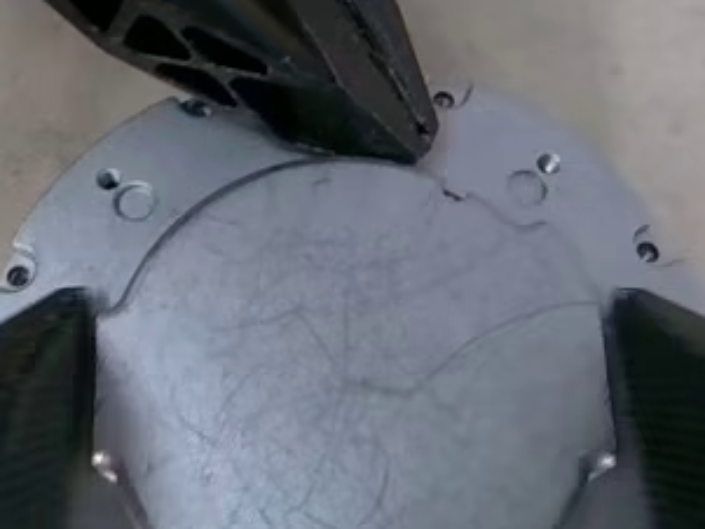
**Question:** Estimate the distance between the camera and the surface at [92, 235].
(A) 2.4in
(B) 7.5in
(C) 4.2in
(D) 13.2in
**Answer:** C

**Question:** What's the distance to the round silver metal disc seen at [343, 399] from the camera position?
(A) 6.3in
(B) 3.9in
**Answer:** B

**Question:** Estimate the distance between the camera and the surface at [31, 237].
(A) 1.8in
(B) 6.4in
(C) 4.2in
(D) 2.8in
**Answer:** C

**Question:** Depth estimate for the surface at [167, 520], please.
(A) 2.0in
(B) 3.7in
**Answer:** B

**Question:** please estimate depth for the surface at [315, 106]
(A) 2.8in
(B) 1.1in
(C) 4.5in
(D) 1.7in
**Answer:** C

**Question:** Tell me how far into the scene the surface at [577, 223] sits, measured from the camera.
(A) 0.9in
(B) 9.5in
(C) 4.3in
(D) 2.0in
**Answer:** C

**Question:** dist the round silver metal disc seen at [343, 399] to the surface at [92, 235]?
(A) 2.8in
(B) 5.8in
(C) 1.4in
**Answer:** C

